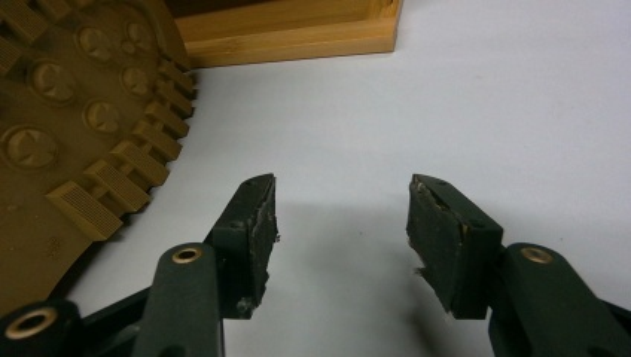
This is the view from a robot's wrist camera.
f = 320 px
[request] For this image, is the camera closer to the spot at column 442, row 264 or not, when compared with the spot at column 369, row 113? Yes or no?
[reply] yes
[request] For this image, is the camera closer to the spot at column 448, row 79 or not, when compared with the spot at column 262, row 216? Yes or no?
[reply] no
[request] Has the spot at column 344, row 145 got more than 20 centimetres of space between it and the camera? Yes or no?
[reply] no
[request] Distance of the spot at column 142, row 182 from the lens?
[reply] Around 16.5 centimetres.
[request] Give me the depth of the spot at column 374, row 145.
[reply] Approximately 15.0 centimetres.
